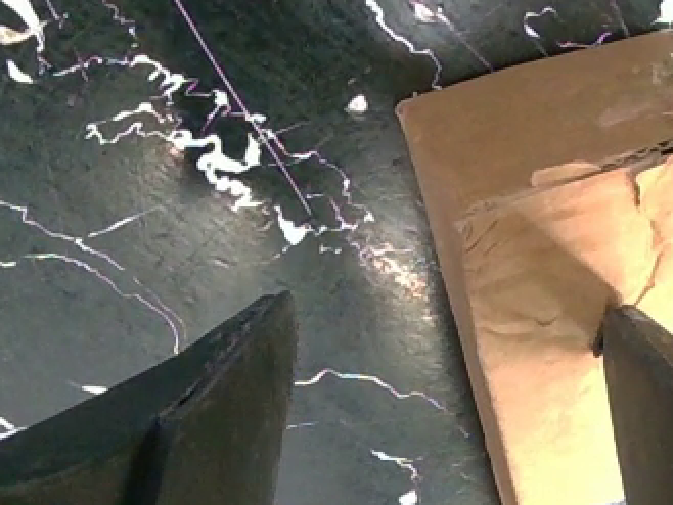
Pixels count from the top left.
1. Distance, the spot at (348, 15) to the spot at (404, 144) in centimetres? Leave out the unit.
3.5
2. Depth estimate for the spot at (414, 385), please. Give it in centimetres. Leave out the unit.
23.2
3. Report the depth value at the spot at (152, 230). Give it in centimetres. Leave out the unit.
20.6
